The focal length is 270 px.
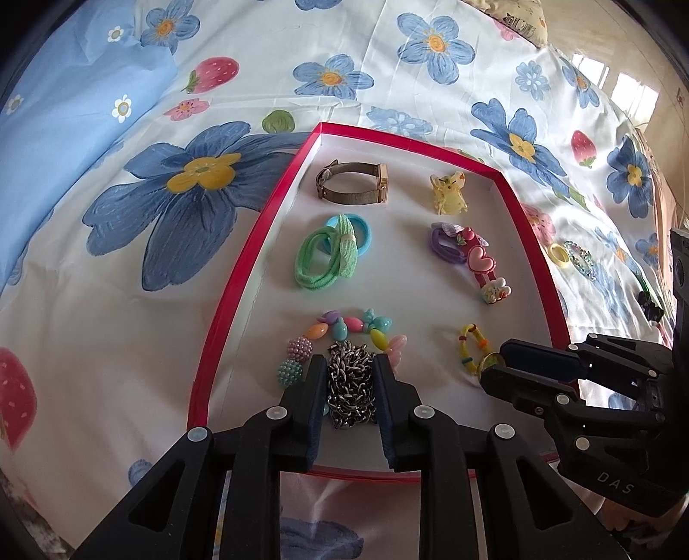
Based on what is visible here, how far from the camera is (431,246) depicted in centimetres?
19.4

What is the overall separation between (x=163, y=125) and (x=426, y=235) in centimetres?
42.1

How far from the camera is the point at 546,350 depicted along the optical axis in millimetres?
119

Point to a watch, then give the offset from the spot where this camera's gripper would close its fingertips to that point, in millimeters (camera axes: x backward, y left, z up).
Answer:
[351, 183], offset (-89, -2, 133)

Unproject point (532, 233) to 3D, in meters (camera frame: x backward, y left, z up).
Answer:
(-0.190, -0.163, 0.055)

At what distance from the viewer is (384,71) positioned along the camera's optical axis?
37.0 centimetres

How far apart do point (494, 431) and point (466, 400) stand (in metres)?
0.074

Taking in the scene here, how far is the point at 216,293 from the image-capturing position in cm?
15.5

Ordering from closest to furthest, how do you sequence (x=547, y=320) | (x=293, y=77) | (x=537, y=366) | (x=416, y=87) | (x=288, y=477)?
(x=288, y=477) < (x=537, y=366) < (x=547, y=320) < (x=293, y=77) < (x=416, y=87)

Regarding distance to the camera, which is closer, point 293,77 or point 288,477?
point 288,477

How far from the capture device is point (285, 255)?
166 mm

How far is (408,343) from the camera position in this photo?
147mm

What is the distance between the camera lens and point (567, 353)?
11.1 cm

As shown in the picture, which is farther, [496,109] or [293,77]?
[496,109]

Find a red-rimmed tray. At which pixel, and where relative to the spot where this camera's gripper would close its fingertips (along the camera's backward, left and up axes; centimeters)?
[408, 276], offset (-4.3, -3.9, 4.7)

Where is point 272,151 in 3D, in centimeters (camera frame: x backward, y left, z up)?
(-24.1, 8.1, 15.0)

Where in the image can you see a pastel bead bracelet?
(340, 330)

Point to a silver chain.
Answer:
[350,390]

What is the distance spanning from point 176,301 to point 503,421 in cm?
22.0

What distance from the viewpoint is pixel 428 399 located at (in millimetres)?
131

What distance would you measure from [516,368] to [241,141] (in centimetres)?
35.7
